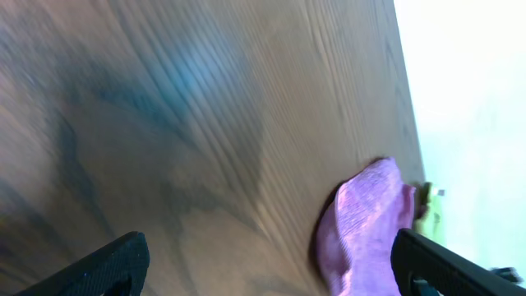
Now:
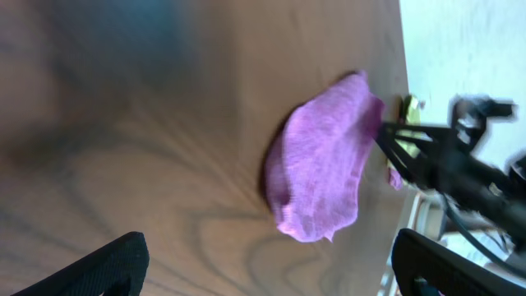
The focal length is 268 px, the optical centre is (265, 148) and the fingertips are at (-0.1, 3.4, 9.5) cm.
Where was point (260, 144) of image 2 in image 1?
[312, 217]
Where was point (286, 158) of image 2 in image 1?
[338, 229]
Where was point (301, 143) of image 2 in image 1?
[348, 217]
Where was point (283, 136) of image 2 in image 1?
[333, 209]
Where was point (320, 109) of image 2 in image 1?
[362, 187]
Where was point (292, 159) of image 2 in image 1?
[342, 232]
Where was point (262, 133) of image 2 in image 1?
[314, 207]
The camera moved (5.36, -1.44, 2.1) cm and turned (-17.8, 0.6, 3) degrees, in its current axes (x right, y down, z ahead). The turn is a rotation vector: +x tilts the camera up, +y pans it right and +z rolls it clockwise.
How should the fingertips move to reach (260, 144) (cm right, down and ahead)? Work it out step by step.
In image 1: (312, 217)
Lens distortion: small
With the camera's turn undone = (312, 217) rotated by (17.8, -0.6, -3) degrees = (309, 130)
Disparity in x = 309 − 260 = 49 px
Pixels from centre = 309 − 265 = 44 px
Depth = (focal length × move right − pixels from centre × move ahead) ÷ disparity = (268 × 5.36 − 44 × 2.1) ÷ 49 = (1436.48 − 92.4) ÷ 49 = 1344.08 ÷ 49 = 27.4 cm
Right of the camera = (x − centre x) × depth ÷ focal length = (260 − 265) × 27.4 ÷ 268 = -0.5 cm
Down from the camera = (y − centre y) × depth ÷ focal length = (144 − 148) × 27.4 ÷ 268 = -0.4 cm
From the fingertips = (right, down, depth) − fingertips = (-0.5, -0.4, 27.4) − (-0.1, 3.4, 9.5) = (-0.4, -3.8, 17.9) cm
Is that point where the fingertips would close? no
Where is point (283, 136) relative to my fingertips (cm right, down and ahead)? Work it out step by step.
In image 1: (333, 209)
Lens distortion: small
With the camera's turn undone = (333, 209) rotated by (17.8, -0.6, -3) degrees = (330, 121)
Disparity in x = 330 − 283 = 47 px
Pixels from centre = 330 − 265 = 65 px
Depth = (focal length × move right − pixels from centre × move ahead) ÷ disparity = (268 × 5.36 − 65 × 2.1) ÷ 47 = (1436.48 − 136.5) ÷ 47 = 1299.98 ÷ 47 = 27.7 cm
Right of the camera = (x − centre x) × depth ÷ focal length = (283 − 265) × 27.7 ÷ 268 = 1.9 cm
Down from the camera = (y − centre y) × depth ÷ focal length = (136 − 148) × 27.7 ÷ 268 = -1.2 cm
From the fingertips = (right, down, depth) − fingertips = (1.9, -1.2, 27.7) − (-0.1, 3.4, 9.5) = (2.0, -4.6, 18.2) cm
Is that point where the fingertips would close? no
